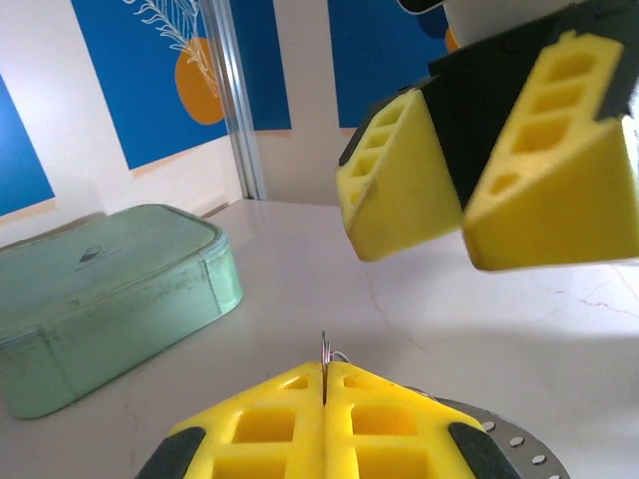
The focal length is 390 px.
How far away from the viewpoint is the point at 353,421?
0.230 ft

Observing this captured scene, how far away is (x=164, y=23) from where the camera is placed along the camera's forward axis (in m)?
0.680

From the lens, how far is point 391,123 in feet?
0.470

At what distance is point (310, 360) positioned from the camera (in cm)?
37.5

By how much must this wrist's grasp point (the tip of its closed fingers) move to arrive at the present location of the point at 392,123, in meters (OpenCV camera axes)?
(0.025, -0.077, 0.050)

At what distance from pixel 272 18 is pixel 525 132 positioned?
0.757 m

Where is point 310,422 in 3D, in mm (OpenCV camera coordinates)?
(-2, 31, 67)

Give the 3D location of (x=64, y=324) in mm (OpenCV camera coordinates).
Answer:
(-224, 75, 340)

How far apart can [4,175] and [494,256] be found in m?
0.613

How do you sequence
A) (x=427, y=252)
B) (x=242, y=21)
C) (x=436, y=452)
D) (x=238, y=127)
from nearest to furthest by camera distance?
1. (x=436, y=452)
2. (x=427, y=252)
3. (x=242, y=21)
4. (x=238, y=127)

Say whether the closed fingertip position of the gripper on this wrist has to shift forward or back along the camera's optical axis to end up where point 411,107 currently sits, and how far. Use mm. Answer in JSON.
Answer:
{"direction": "forward", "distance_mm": 40}

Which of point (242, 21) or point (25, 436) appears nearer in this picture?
point (25, 436)

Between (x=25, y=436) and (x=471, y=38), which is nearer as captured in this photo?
(x=471, y=38)

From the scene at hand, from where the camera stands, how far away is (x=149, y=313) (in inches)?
15.38

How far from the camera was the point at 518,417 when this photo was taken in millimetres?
292

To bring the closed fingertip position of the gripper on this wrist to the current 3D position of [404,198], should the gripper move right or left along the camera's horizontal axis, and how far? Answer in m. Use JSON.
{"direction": "right", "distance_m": 0.027}

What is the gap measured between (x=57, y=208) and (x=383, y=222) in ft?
1.938

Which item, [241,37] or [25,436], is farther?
[241,37]

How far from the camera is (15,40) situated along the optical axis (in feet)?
1.627

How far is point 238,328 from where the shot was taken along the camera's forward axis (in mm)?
435

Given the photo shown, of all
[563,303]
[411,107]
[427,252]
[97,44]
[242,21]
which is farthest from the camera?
[242,21]

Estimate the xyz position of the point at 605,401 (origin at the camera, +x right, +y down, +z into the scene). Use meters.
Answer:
(0.216, 0.123, 0.294)

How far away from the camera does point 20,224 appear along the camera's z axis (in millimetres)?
520

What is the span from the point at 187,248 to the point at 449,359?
290 millimetres

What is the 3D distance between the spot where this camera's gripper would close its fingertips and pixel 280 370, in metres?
0.291

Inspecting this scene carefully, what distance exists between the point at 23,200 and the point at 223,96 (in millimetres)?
428

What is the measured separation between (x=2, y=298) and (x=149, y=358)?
0.148 metres
